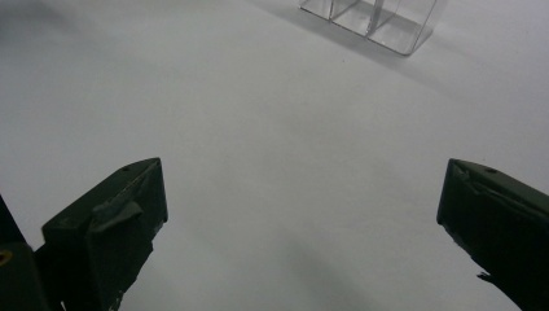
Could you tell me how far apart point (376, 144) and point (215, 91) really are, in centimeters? Around 13.1 cm
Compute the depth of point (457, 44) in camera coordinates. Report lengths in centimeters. Around 26.1 cm
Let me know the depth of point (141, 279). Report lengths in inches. Around 5.9 in
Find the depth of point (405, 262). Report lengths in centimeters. Around 15.5 cm
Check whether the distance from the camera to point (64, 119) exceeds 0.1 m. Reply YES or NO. YES
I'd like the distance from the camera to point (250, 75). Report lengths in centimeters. Around 23.8 cm
